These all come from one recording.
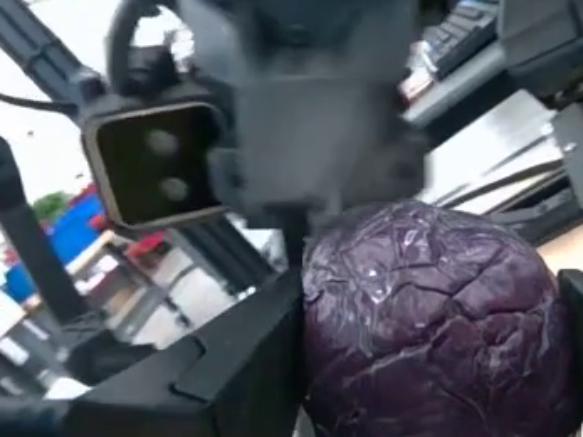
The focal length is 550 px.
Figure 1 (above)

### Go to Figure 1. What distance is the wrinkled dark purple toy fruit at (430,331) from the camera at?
~76 mm

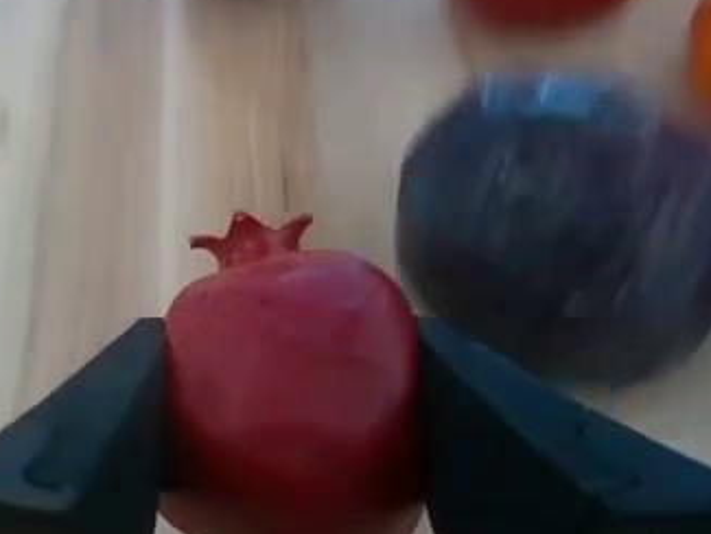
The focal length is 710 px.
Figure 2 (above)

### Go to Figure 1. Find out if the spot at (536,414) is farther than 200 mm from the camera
no

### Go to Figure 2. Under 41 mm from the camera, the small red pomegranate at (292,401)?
no

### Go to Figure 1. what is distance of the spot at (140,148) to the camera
~191 mm

